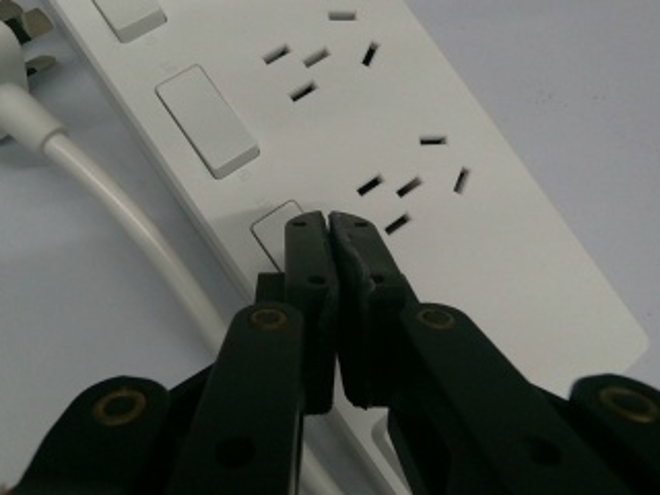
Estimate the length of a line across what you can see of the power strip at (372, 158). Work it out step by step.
True size ≈ 8.4 cm
Edge pixels: (225, 265), (466, 91)
Size in the image = √((466 − 225)² + (265 − 91)²) = 297 px
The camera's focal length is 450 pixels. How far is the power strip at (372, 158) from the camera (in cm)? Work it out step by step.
Depth = focal length × true size / size in the image = 450 × 8.4 / 297 = 12.7 cm
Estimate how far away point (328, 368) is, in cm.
7.9
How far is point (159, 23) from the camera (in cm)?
11.9
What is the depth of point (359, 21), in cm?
12.7
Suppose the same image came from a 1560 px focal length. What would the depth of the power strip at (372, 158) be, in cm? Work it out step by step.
Depth = focal length × true size / size in the image = 1560 × 8.4 / 297 = 44.1 cm
